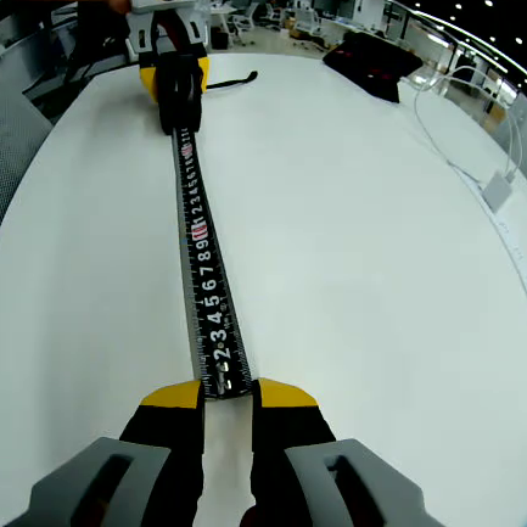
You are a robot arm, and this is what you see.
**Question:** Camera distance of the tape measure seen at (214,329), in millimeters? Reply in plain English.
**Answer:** The tape measure seen at (214,329) appears at a camera distance of 132 mm.

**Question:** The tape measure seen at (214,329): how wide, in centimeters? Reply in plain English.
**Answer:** Edge to edge, the tape measure seen at (214,329) spans 2.7 cm.

